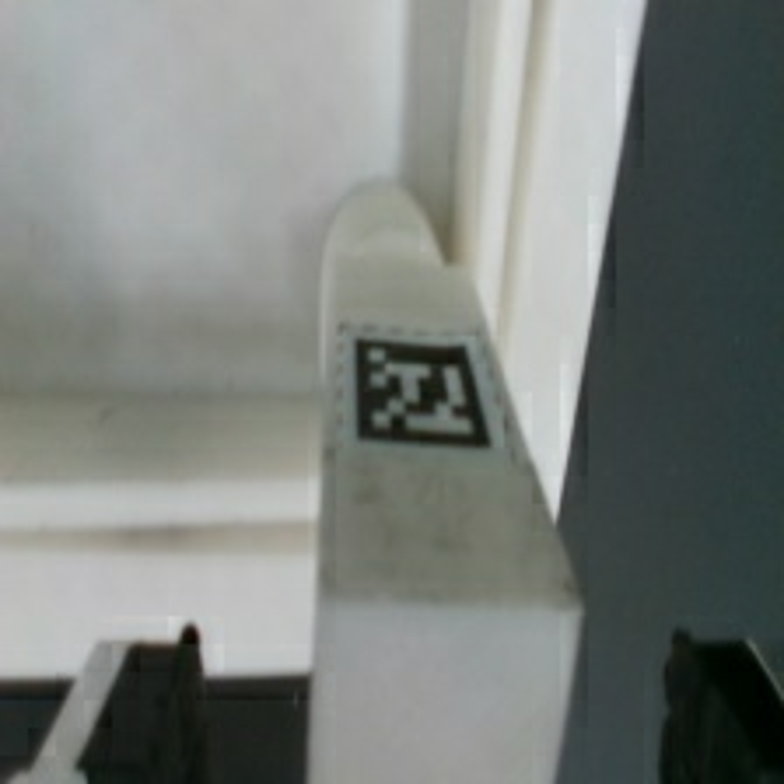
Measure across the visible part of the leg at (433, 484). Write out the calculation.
Physical span ~ 3.1 cm
Edge pixels: (322, 482), (539, 487)
Apparent span = sqrt((539 - 322)**2 + (487 - 482)**2) = 217 px
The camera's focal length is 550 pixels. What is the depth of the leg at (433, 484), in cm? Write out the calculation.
Distance = focal length * physical span / apparent span = 550 * 3.1 / 217 = 7.9 cm
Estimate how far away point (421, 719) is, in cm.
7.0
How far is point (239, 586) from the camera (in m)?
0.142
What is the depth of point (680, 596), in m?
0.208
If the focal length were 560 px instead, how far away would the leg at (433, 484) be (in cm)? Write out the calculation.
Distance = focal length * physical span / apparent span = 560 * 3.1 / 217 = 8.0 cm
